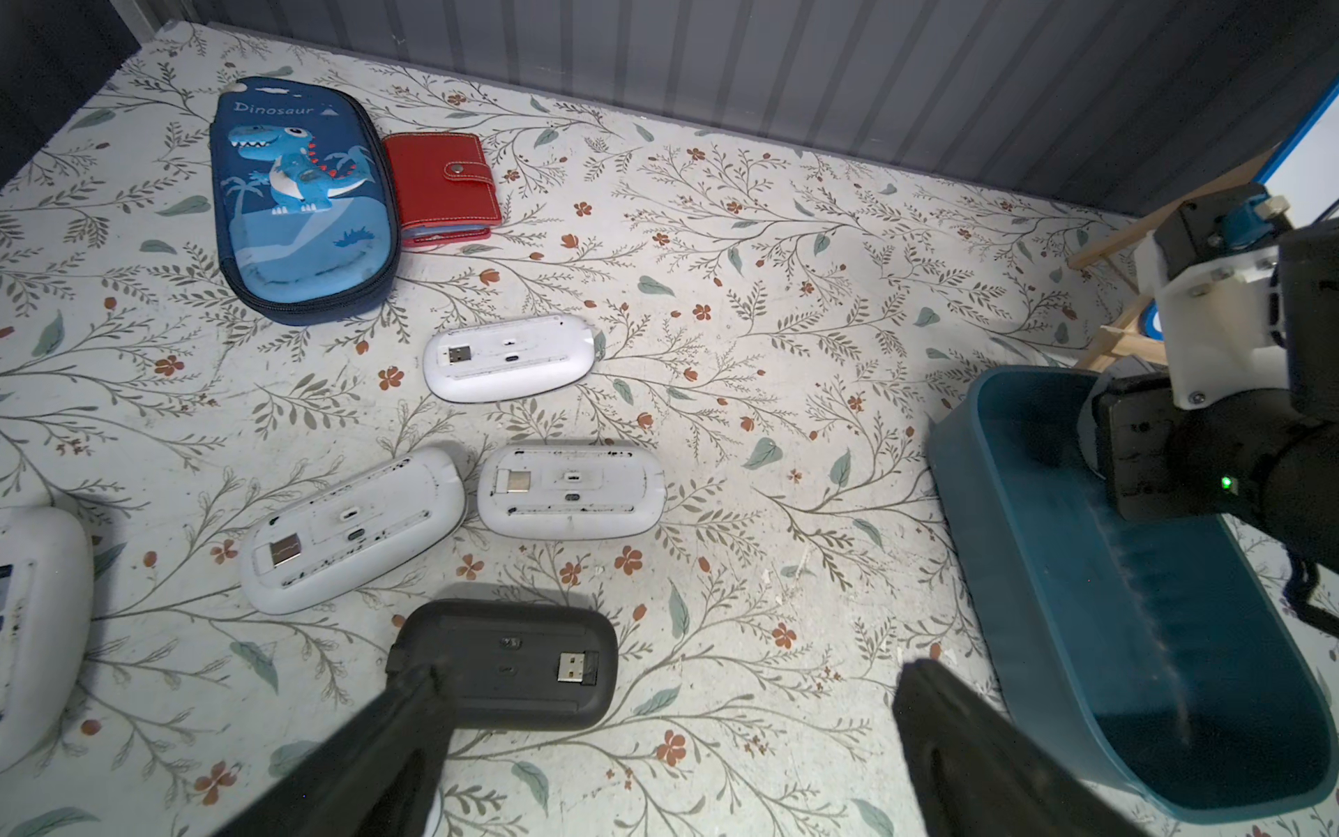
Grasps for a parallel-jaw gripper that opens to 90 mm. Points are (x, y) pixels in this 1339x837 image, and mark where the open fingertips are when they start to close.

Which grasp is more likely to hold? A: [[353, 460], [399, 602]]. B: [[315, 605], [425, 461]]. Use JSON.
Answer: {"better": "A", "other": "too_narrow"}

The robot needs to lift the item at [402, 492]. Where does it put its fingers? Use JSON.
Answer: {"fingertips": [[348, 470], [389, 597]]}

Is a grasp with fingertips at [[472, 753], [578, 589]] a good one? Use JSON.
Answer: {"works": true}

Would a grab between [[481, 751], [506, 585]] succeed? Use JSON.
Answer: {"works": true}

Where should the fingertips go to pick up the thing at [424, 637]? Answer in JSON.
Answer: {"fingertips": [[495, 755], [525, 586]]}

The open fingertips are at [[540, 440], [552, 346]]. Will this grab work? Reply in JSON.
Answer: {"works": false, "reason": "finger_hits_object"}

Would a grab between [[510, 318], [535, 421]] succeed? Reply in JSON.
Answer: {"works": true}

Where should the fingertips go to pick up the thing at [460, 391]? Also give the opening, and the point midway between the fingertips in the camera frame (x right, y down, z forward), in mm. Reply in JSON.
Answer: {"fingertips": [[498, 432], [502, 317]], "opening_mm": 89, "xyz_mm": [-117, -29, 327]}

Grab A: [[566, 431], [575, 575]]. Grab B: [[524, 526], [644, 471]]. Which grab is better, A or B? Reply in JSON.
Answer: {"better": "A", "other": "too_narrow"}

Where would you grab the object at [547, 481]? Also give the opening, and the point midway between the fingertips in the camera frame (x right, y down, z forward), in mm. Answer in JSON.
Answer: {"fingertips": [[570, 561], [575, 439]], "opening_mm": 75, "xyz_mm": [-61, 48, 297]}

